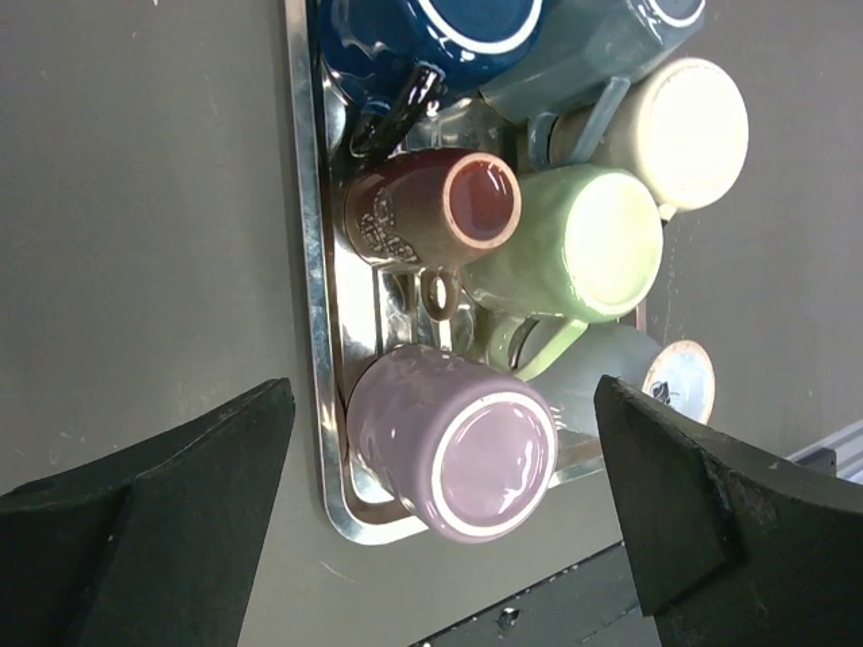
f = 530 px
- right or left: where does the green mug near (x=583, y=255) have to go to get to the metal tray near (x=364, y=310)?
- Left.
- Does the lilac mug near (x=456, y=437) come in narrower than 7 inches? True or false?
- True.
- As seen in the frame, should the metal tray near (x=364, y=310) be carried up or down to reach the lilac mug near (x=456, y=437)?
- Down.
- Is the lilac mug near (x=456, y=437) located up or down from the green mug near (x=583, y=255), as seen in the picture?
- Down.
